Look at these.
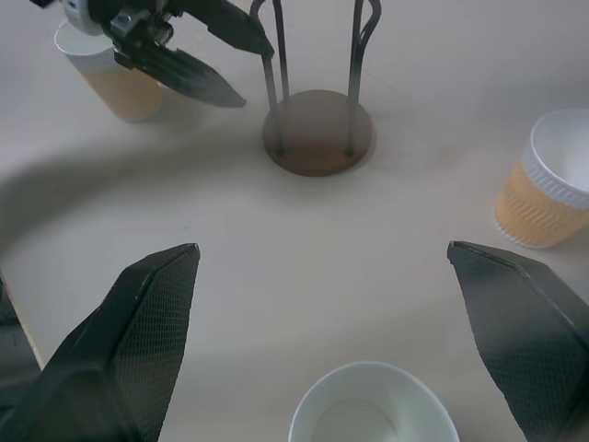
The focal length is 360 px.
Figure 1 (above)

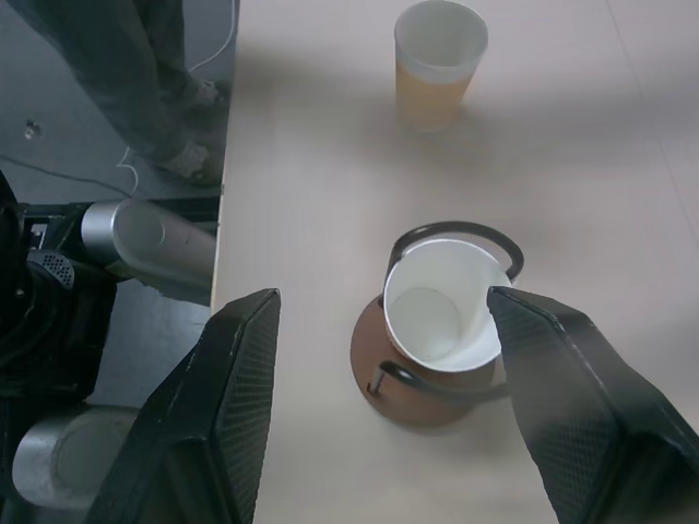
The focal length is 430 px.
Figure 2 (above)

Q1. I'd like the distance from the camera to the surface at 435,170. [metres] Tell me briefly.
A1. Maybe 0.375m.

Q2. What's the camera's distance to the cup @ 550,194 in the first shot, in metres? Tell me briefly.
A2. Roughly 0.228m.

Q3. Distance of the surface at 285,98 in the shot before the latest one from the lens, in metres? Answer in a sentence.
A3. Its depth is about 0.372m.

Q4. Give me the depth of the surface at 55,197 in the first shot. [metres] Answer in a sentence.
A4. I'd estimate 0.339m.

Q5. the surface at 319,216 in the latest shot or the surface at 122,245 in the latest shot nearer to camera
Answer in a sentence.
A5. It looks like the surface at 319,216 in the latest shot is nearer.

